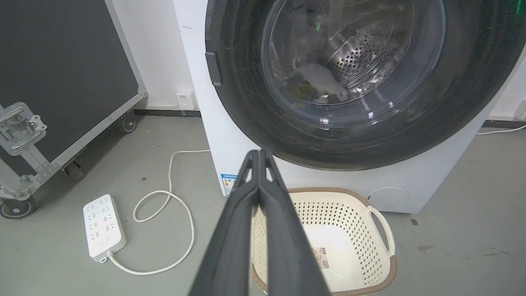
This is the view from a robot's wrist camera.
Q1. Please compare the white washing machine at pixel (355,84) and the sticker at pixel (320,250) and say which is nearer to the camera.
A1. The white washing machine is nearer the lens.

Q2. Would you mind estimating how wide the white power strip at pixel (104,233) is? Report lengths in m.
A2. I'd put it at 0.108 metres.

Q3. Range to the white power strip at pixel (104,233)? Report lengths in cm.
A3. Around 60.4 centimetres.

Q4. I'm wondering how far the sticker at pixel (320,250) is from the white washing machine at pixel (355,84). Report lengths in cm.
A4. Around 43.6 centimetres.

